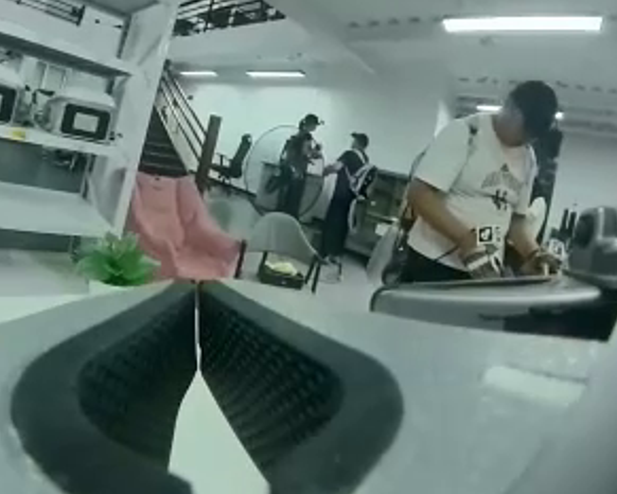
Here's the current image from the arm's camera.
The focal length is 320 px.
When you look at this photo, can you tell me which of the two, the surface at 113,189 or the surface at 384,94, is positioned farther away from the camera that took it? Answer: The surface at 384,94
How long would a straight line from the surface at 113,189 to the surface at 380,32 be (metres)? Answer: 3.37 metres
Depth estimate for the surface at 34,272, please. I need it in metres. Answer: 1.49 metres
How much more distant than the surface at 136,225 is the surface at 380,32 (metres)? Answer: 1.57 metres
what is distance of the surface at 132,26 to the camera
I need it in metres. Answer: 1.44 metres
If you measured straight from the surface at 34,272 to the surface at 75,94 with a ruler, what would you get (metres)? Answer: 1.14 metres
